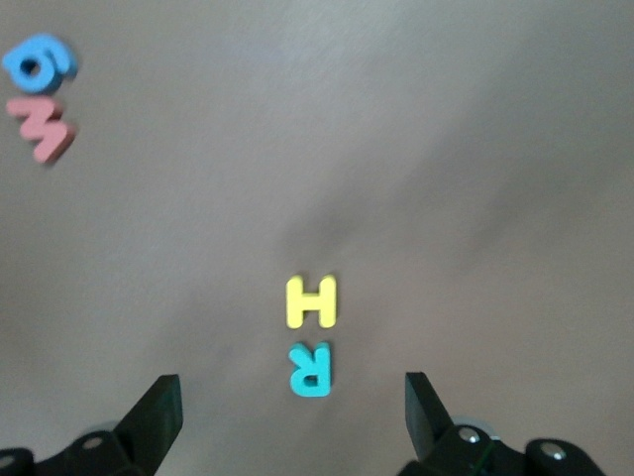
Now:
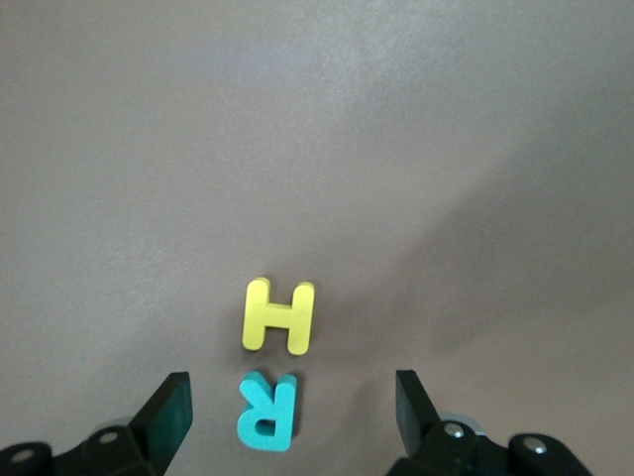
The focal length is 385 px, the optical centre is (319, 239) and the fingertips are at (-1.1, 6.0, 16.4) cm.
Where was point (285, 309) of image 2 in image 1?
[315, 297]
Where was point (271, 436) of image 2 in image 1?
[316, 386]
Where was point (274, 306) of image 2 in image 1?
[307, 295]
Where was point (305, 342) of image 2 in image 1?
[333, 318]
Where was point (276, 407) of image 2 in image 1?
[317, 365]
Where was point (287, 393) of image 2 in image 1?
[324, 355]
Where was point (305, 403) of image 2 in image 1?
[338, 360]
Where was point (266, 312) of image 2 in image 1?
[302, 300]
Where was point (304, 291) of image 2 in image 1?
[328, 282]
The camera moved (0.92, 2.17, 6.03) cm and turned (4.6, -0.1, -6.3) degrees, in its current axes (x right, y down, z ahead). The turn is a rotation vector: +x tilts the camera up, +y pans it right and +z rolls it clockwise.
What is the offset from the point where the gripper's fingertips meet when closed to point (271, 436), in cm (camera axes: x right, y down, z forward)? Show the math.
In image 1: (316, 386)
Lens distortion: small
Without the rotation = (316, 386) rotated by (-4.6, 0.1, 6.3) degrees = (298, 421)
Disparity in x = 298 − 271 = 27 px
Pixels from centre = 298 − 319 = -21 px
Depth = (focal length × move right − pixels from centre × move ahead) / disparity = (385 × 0.92 − (-21) × 6.03) / 27 = (354.2 − (-126.63)) / 27 = 480.83 / 27 = 17.8 cm
Right of the camera = (x − centre x) × depth / focal length = (271 − 319) × 17.8 / 385 = -2.2 cm
Down from the camera = (y − centre y) × depth / focal length = (436 − 239) × 17.8 / 385 = 9.1 cm
Offset = (right, down, depth) − fingertips = (-2.2, 9.1, 17.8) − (-1.1, 6.0, 16.4) = (-1.1, 3.1, 1.4) cm
If I closed now, would that point be between the fingertips? no
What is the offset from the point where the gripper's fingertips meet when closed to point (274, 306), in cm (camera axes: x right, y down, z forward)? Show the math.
In image 1: (307, 295)
Lens distortion: small
Without the rotation = (307, 295) rotated by (-4.6, 0.1, 6.3) degrees = (300, 325)
Disparity in x = 300 − 274 = 26 px
Pixels from centre = 300 − 319 = -19 px
Depth = (focal length × move right − pixels from centre × move ahead) / disparity = (385 × 0.92 − (-19) × 6.03) / 26 = (354.2 − (-114.57)) / 26 = 468.77 / 26 = 18.0 cm
Right of the camera = (x − centre x) × depth / focal length = (274 − 319) × 18.0 / 385 = -2.1 cm
Down from the camera = (y − centre y) × depth / focal length = (306 − 239) × 18.0 / 385 = 3.1 cm
Offset = (right, down, depth) − fingertips = (-2.1, 3.1, 18.0) − (-1.1, 6.0, 16.4) = (-1.0, -2.9, 1.6) cm
If I closed now, would that point be between the fingertips? no
